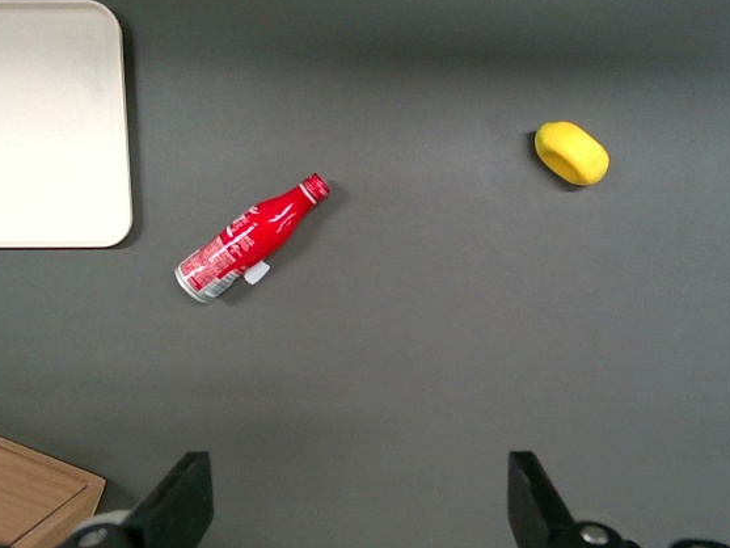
Q: What's the camera's distance to the coke bottle seen at column 248, row 239 (centimetres)? Roughly is fine. Use a full sentence.
A: The image puts the coke bottle seen at column 248, row 239 at a depth of 54 centimetres.
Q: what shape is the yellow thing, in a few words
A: rounded and oblong
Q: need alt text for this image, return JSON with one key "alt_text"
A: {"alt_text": "Gripper view of a grey surface with a red bottle, a yellow object, a white tray and part of a wooden item"}
Q: Which of the surface at column 611, row 542 or the tray seen at column 39, row 123 is the shorter distance from the camera? Use a full sentence.
A: In the comparison between the surface at column 611, row 542 and the tray seen at column 39, row 123, the closer to the camera is the surface at column 611, row 542.
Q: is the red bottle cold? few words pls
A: Can't tell from a photo
